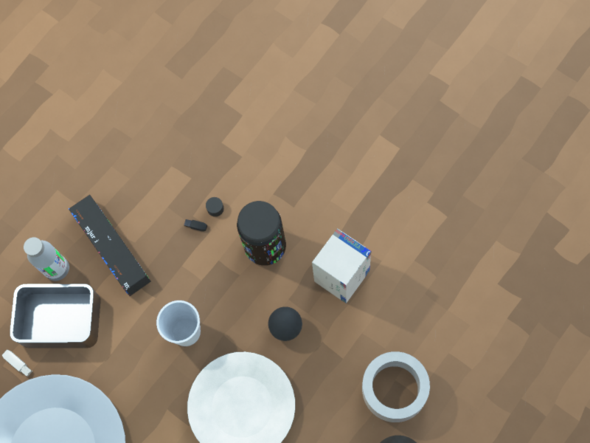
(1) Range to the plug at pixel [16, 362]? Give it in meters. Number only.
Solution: 1.57
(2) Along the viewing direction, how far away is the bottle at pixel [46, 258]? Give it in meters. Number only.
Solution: 1.54
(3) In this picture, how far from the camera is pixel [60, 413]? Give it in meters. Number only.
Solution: 1.55
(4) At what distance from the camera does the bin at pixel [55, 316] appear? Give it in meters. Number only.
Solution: 1.60
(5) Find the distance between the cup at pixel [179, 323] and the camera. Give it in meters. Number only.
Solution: 1.59
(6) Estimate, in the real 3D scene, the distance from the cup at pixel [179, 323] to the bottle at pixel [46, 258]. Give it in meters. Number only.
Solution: 0.24
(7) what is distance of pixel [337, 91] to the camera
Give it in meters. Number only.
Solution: 1.72
